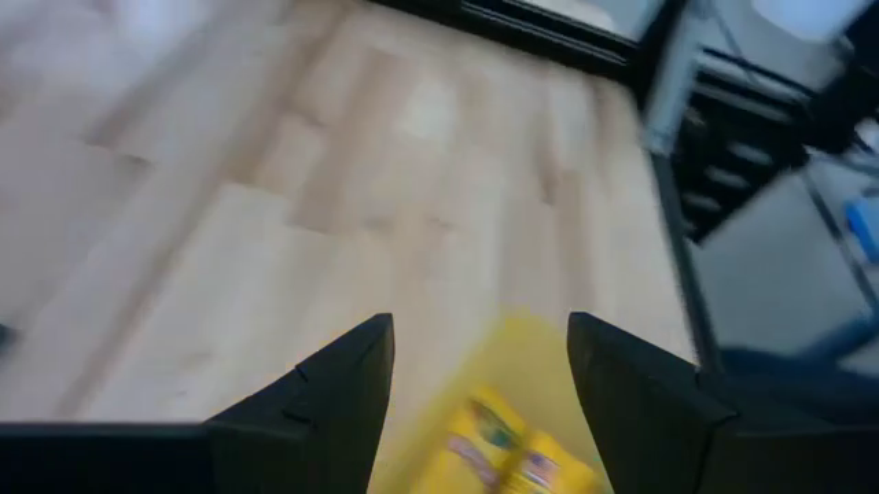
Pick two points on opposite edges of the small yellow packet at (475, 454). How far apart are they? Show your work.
True size ≈ 3.0 cm
Opposite edges: (447, 438), (504, 471)
Apparent size = √((504 − 447)² + (471 − 438)²) = 66 px
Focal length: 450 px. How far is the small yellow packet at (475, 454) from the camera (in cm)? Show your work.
Distance = focal length × true size ÷ apparent size = 450 × 3.0 ÷ 66 = 20.5 cm
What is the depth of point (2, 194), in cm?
23.2
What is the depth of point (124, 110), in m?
0.286
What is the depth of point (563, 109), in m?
0.428
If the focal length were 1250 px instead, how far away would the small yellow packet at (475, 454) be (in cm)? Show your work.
Distance = focal length × true size ÷ apparent size = 1250 × 3.0 ÷ 66 = 56.8 cm
